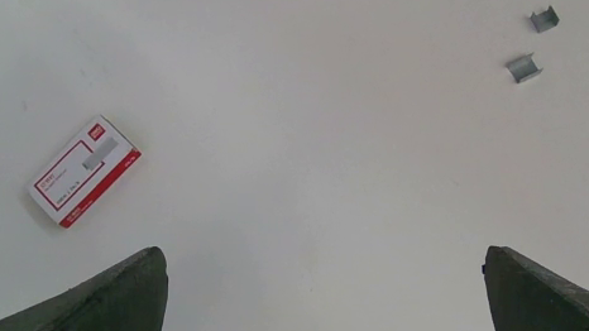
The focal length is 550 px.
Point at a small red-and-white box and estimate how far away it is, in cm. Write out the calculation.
Position in the image: (99, 154)
Opposite edges: (44, 209), (120, 133)
Size in pixels = √((120 − 44)² + (209 − 133)²) = 107 px
True size ≈ 6.9 cm
Distance = focal length × true size / size in pixels = 550 × 6.9 / 107 = 35.5 cm
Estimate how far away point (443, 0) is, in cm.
36.9
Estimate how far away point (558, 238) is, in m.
0.324
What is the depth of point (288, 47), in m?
0.372
